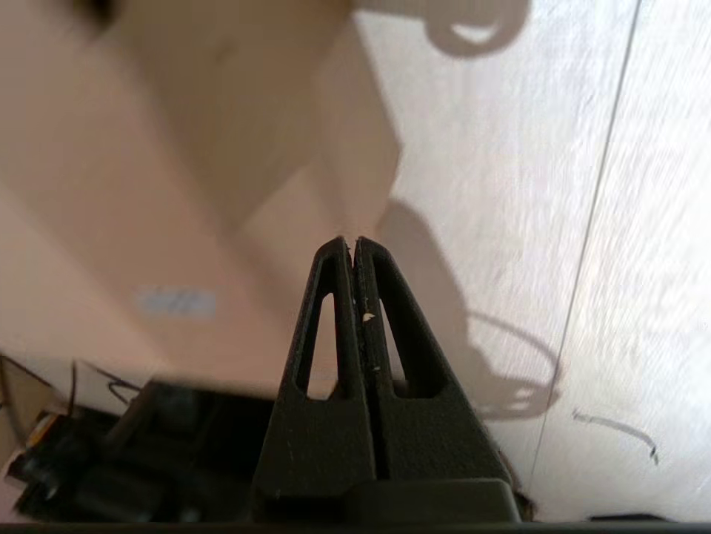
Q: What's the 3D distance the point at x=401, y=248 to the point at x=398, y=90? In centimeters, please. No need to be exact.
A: about 14 centimeters
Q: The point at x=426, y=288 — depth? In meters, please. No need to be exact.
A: about 0.40 meters
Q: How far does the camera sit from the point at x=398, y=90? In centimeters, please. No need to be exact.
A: about 25 centimeters
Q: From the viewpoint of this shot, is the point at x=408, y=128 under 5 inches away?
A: no
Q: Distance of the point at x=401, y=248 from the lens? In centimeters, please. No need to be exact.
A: about 36 centimeters
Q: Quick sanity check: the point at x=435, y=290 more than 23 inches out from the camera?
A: no
